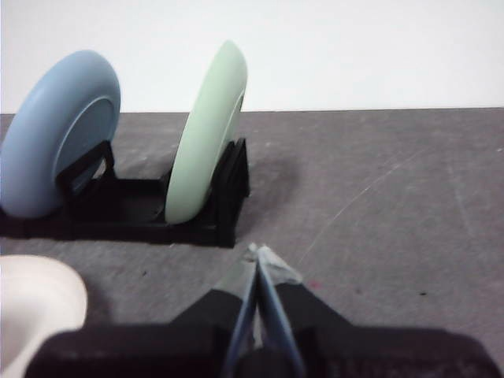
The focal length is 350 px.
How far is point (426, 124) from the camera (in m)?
0.642
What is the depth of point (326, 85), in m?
0.734
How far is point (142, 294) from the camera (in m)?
0.317
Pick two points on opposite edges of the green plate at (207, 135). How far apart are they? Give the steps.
Physical size ≈ 17.6 cm
Opposite edges: (174, 223), (239, 49)
Apparent size = √((239 − 174)² + (223 − 49)²) = 186 px
